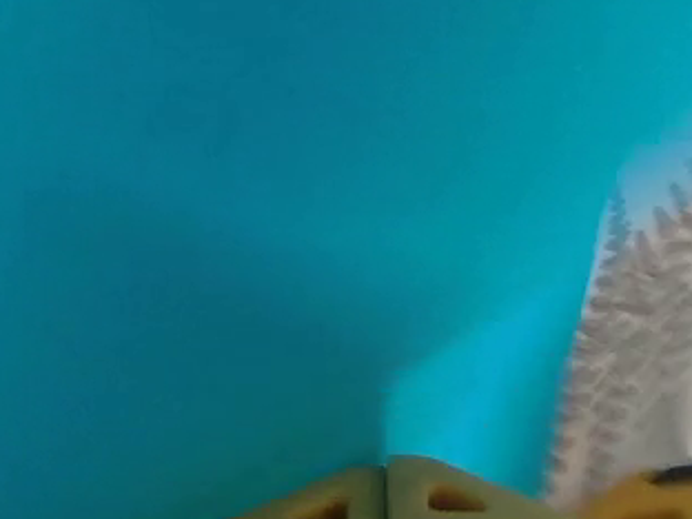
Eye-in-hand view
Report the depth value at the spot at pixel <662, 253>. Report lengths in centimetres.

13.6 centimetres

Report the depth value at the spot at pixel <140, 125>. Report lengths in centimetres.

5.8 centimetres

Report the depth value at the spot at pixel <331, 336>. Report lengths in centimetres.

8.2 centimetres

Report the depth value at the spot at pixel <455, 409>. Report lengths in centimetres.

10.3 centimetres

